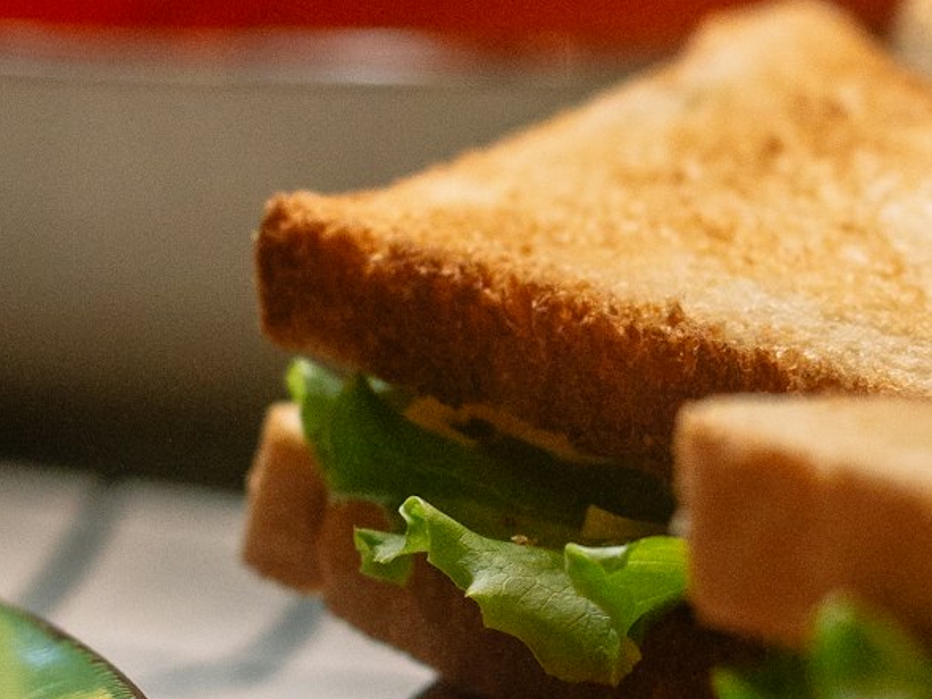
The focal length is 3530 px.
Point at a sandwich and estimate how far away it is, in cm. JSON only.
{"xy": [644, 319], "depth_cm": 39.5}
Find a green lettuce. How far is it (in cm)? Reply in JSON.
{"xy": [503, 523], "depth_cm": 40.3}
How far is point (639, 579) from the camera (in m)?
0.377
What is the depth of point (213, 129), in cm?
54.6
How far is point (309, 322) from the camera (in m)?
0.418
